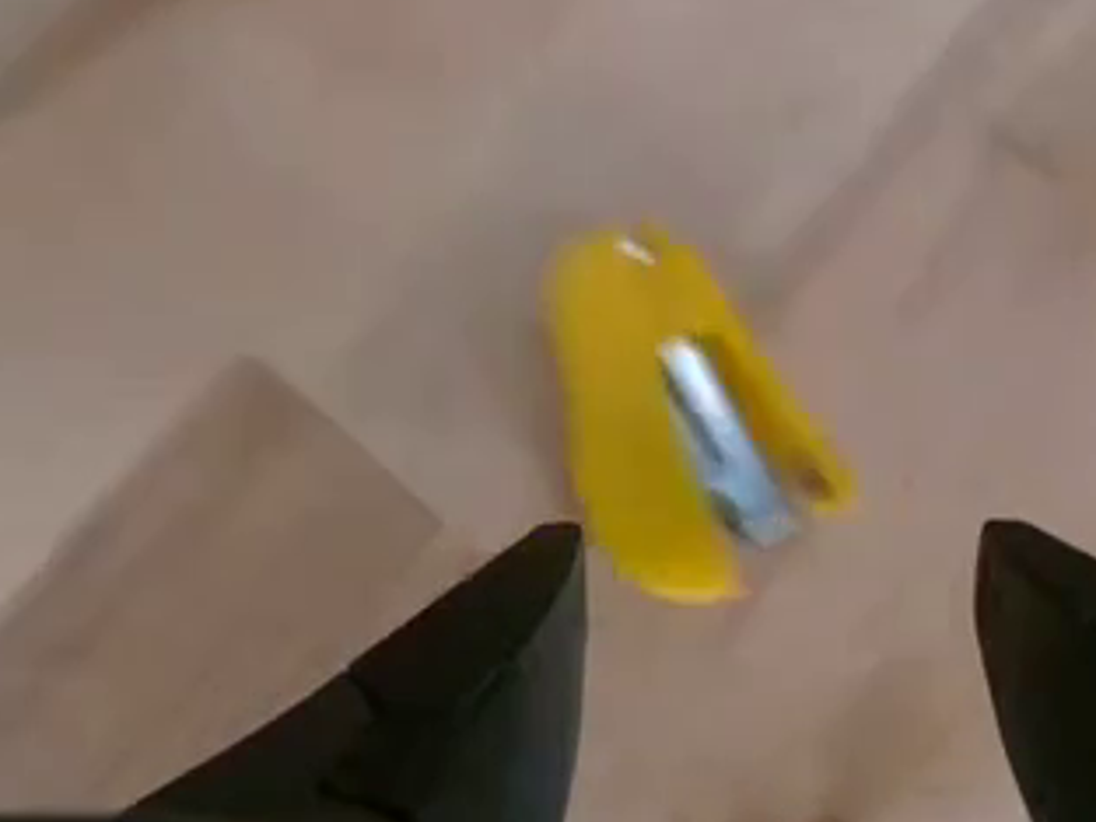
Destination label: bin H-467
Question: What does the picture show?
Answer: A yellow stapler lies on a pale brownish surface, with two dark gripper fingers at the bottom of the view.

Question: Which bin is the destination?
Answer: H-467

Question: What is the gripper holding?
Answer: Nothing

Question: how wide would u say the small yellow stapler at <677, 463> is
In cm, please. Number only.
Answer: 2.5

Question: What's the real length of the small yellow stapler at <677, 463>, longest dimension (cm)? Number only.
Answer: 3.8

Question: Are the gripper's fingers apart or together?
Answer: Apart

